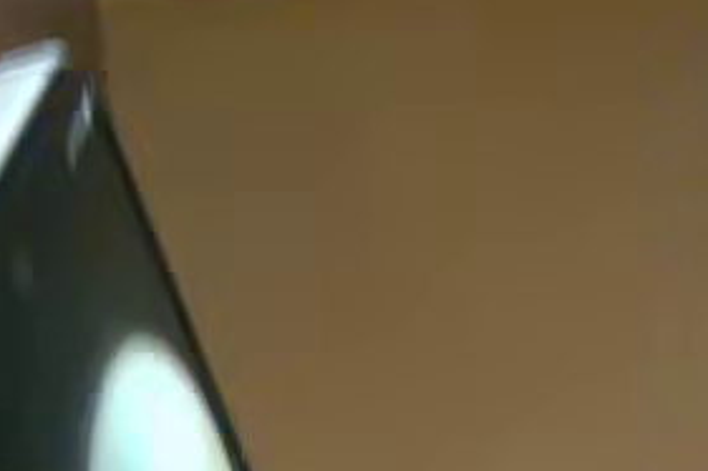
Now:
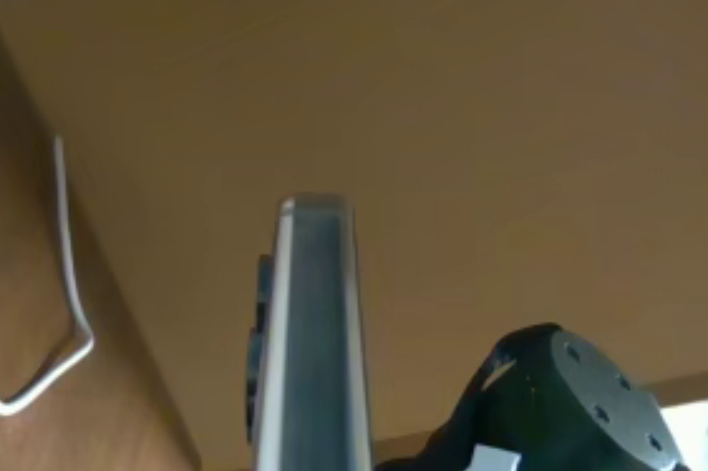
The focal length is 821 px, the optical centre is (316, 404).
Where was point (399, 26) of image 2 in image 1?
[488, 334]
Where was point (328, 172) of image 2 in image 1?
[390, 444]
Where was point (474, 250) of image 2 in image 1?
out of view
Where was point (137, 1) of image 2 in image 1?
[258, 252]
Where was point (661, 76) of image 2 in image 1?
out of view
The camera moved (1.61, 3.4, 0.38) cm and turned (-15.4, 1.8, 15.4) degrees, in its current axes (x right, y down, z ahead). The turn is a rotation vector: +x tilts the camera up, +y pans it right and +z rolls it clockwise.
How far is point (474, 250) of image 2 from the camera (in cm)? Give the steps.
Match in image 1: out of view, so can't triangulate
Depth by eye ≈ 87.8 cm
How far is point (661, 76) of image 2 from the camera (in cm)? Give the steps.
Match in image 1: out of view, so can't triangulate
Depth by eye ≈ 78.0 cm
